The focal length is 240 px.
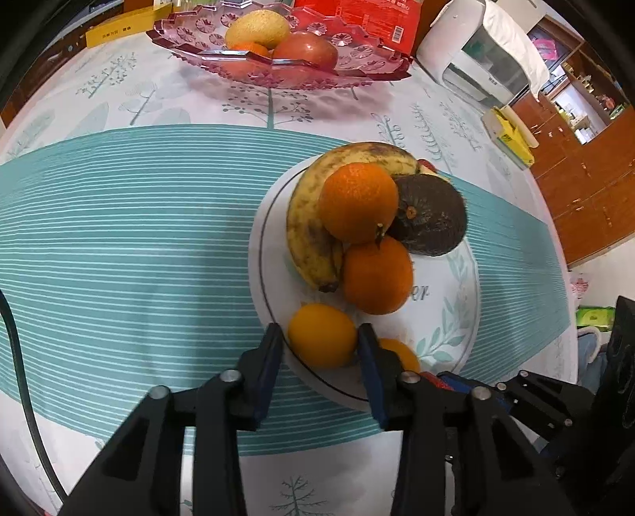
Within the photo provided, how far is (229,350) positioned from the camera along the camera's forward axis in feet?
0.387

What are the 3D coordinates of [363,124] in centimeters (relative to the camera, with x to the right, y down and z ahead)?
(4.8, -14.8, 21.6)

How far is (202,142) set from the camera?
0.152 m

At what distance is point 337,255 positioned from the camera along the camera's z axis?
122mm

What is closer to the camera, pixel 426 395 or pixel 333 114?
pixel 426 395

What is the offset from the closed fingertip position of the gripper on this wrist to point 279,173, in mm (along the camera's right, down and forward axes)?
(-26, -103, 32)

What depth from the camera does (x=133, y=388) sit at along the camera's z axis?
0.093 metres

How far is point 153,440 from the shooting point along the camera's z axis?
1.73 inches

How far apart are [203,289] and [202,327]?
0.021 m

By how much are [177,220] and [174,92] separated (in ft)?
0.508

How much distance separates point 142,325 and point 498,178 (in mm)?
482

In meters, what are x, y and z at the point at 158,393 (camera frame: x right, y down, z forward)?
(-0.054, 0.042, 0.063)

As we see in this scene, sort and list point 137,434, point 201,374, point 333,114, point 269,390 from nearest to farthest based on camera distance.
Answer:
point 137,434, point 269,390, point 201,374, point 333,114

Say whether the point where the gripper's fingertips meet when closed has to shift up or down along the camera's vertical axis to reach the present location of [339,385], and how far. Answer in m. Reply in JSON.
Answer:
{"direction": "down", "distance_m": 0.033}

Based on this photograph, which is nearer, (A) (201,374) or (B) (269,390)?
(B) (269,390)

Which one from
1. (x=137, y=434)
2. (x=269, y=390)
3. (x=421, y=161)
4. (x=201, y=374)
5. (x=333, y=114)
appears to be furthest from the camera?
(x=333, y=114)

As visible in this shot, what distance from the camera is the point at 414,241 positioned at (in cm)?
13.3

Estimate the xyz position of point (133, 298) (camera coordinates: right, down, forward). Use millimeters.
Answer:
(-102, 16, 108)

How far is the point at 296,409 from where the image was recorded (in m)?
0.118

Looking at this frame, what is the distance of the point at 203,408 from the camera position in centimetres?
6.0

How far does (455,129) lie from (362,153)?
28.8 centimetres

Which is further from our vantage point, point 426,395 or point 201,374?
point 201,374

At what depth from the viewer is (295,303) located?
13.7cm

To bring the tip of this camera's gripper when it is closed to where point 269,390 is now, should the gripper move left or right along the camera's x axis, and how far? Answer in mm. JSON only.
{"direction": "left", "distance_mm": 17}

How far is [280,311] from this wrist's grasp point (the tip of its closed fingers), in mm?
23

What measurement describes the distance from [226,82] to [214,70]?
0.198ft

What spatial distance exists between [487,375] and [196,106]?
35.9 centimetres
